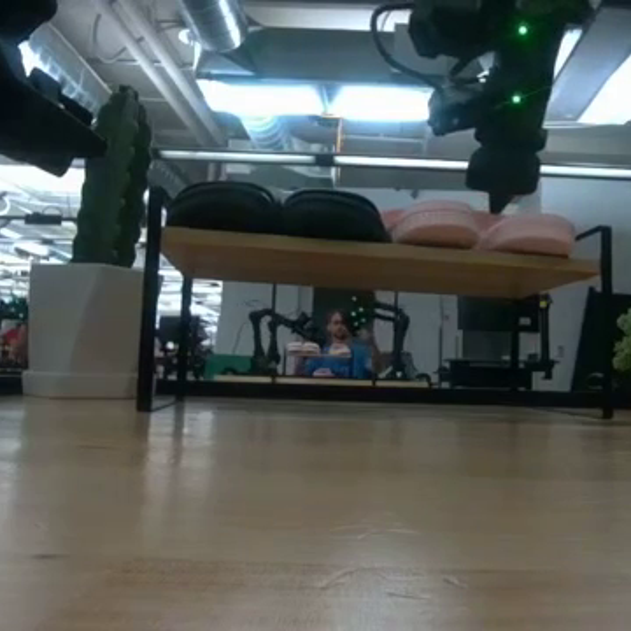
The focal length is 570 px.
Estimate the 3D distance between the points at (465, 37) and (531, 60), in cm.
6.2
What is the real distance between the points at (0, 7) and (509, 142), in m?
0.402
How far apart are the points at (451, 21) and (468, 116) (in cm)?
8.2
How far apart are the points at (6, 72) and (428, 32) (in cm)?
34.0
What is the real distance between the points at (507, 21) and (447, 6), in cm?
5.5
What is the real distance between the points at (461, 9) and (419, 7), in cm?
3.9
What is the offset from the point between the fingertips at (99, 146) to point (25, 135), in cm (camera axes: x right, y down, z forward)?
-3.6, -0.2, -1.3
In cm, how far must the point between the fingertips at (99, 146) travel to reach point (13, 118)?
4.7
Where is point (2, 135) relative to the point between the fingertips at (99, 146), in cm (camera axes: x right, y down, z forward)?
-4.7, -0.1, -1.6
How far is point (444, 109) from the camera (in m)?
0.525
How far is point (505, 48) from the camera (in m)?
0.495
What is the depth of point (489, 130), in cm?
54.1
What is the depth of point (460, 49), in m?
0.519
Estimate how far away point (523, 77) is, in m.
0.502
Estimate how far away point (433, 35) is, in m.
0.517
